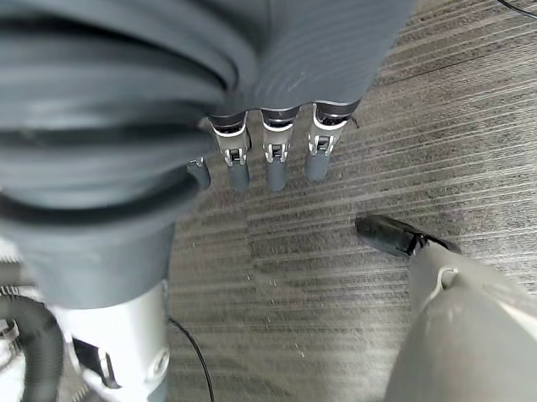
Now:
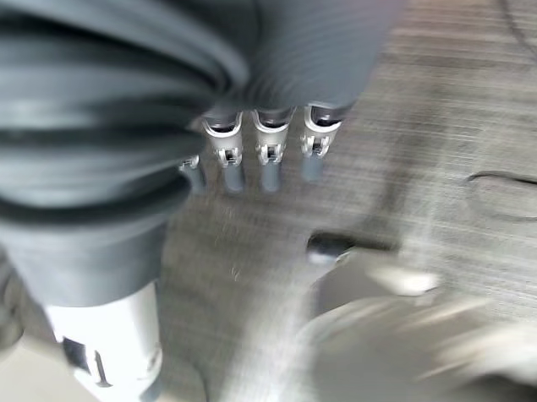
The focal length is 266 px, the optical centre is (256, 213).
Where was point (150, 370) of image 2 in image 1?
on the gripper
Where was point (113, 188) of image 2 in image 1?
on the gripper
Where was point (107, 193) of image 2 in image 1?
on the gripper
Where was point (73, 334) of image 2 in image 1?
on the gripper
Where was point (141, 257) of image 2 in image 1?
on the gripper
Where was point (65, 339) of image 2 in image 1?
on the gripper
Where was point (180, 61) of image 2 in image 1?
on the gripper
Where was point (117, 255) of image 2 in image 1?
on the gripper
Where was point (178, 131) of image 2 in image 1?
on the gripper
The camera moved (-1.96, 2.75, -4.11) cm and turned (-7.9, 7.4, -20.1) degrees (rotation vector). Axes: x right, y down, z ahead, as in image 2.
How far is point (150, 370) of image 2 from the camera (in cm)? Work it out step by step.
In image 1: it moves with the camera, so can't triangulate
Depth ≈ 8.5 cm
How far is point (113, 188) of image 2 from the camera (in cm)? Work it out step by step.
In image 1: it moves with the camera, so can't triangulate
Depth ≈ 5.2 cm
